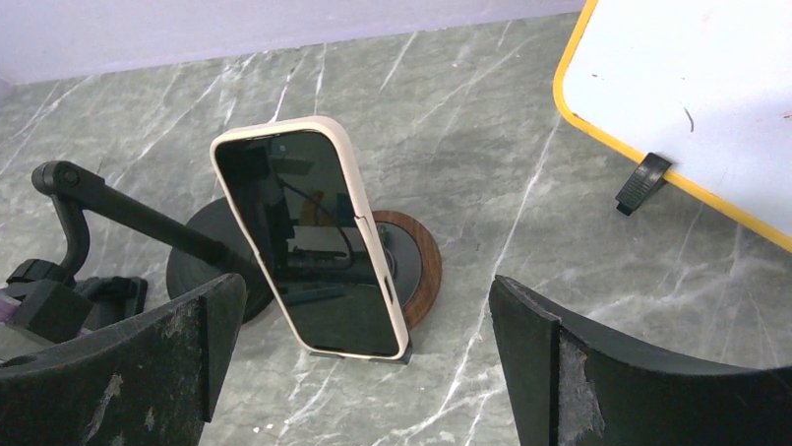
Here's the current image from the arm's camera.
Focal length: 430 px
If the gripper moves left in the camera's view, relative to the cream phone is it heading toward it or away from it?
toward it
If you were moving the small stand at (x=645, y=181) instead, would you move it left or right, as the camera sees it, to put it dead centre?
left
If the image were rotated by two quarter turns, would the small stand at (x=645, y=181) sit on the right or left?
left
Which sideways direction, left or right, would bring the gripper nearer to the cream phone as the camera sees it?
left
